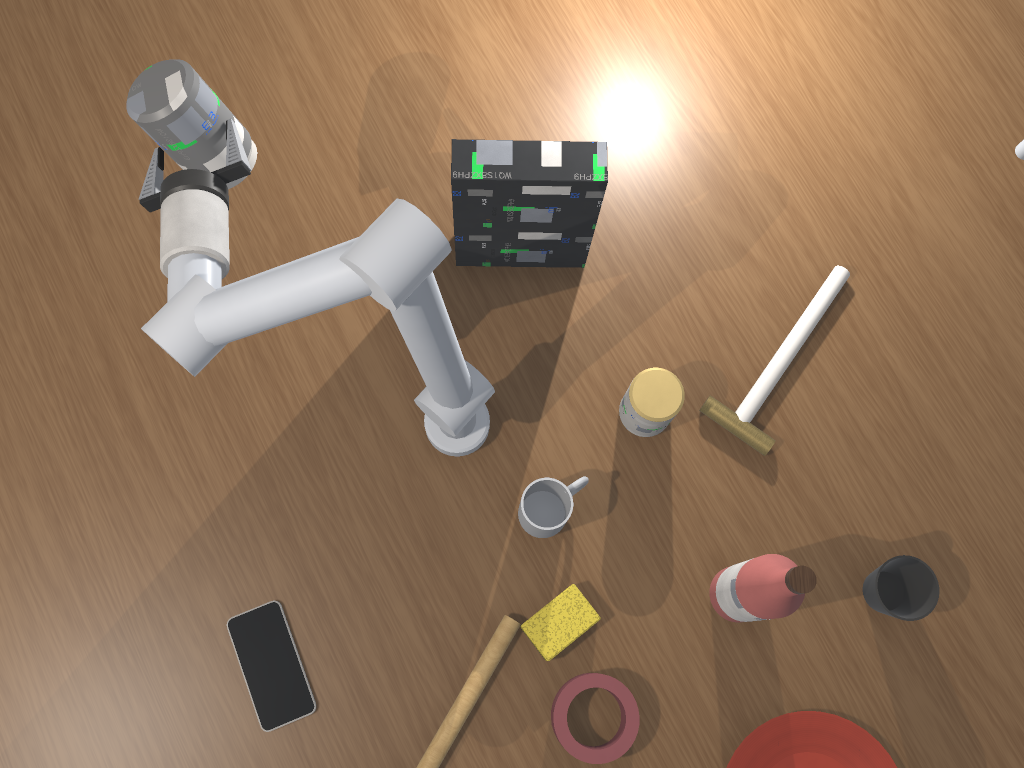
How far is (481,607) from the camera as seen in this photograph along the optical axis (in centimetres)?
141.6

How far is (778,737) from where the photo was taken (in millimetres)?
1374

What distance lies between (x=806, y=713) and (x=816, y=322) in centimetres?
54.1

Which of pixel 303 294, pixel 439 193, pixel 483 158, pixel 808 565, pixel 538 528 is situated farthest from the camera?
pixel 439 193

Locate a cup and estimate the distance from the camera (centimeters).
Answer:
(902, 588), 143.6 centimeters

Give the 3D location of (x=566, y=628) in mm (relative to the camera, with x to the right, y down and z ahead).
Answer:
(72, 322, 1378)

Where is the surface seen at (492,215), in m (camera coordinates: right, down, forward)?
(-0.025, -0.218, 1.357)

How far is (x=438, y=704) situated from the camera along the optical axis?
54.47 inches

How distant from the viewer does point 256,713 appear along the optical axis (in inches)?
53.81

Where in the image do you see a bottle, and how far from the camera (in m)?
(761, 588), 1.218 m

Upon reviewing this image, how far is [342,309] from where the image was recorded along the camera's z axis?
151.4 cm

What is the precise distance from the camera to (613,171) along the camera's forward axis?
1.581 meters

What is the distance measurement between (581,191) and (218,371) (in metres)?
0.583

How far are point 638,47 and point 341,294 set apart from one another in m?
0.886

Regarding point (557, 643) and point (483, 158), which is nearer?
point (483, 158)

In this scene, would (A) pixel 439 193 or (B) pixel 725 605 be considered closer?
(B) pixel 725 605

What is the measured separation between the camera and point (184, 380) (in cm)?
148.1

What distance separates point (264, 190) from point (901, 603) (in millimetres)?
1082

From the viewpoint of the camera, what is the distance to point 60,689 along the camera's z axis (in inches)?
54.08
